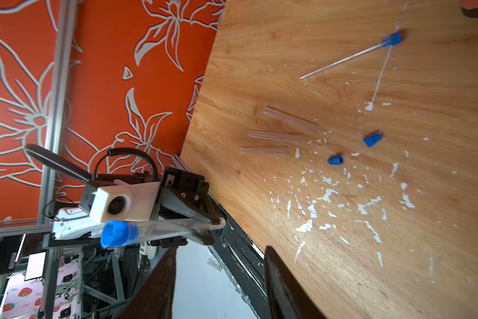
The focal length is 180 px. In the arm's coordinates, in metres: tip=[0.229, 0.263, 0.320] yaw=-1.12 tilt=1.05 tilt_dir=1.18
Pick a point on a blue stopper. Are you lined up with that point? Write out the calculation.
Blue stopper: pixel (392, 39)
Where the gripper would land, going straight down: (366, 220)
Offset right in the picture ≈ 0.076 m
Offset up in the picture ≈ 0.255 m
Picture right, in the arm's axes = (cos(yaw), sin(yaw)) = (cos(-1.12), sin(-1.12)) = (0.436, -0.900)
Picture up, in the arm's axes = (-sin(yaw), cos(yaw)) = (0.900, 0.436)
Move = offset right × picture right + offset up × picture up = 0.076 × (0.436, -0.900) + 0.255 × (0.900, 0.436) = (0.263, 0.043) m
Target = tip + move = (0.229, 0.263) + (0.263, 0.043) = (0.492, 0.306) m
Length of the move = √(0.263² + 0.043²) = 0.266 m
Lined up (within 0.02 m)? 0.266 ≥ 0.02, so no
